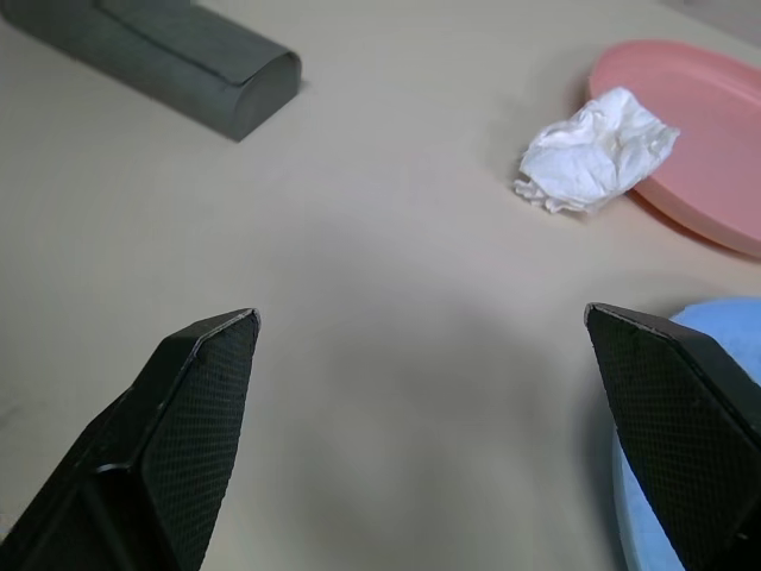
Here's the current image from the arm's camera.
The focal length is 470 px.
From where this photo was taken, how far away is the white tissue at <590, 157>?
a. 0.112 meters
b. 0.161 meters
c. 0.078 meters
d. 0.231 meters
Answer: d. 0.231 meters
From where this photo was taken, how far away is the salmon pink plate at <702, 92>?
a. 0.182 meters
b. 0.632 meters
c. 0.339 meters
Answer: c. 0.339 meters
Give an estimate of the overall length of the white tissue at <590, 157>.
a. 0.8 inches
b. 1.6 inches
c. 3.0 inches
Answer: c. 3.0 inches
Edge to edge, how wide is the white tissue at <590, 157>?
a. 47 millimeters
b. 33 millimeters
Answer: a. 47 millimeters
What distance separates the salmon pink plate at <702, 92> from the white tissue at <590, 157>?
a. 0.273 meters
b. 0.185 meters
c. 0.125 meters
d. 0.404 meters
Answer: b. 0.185 meters
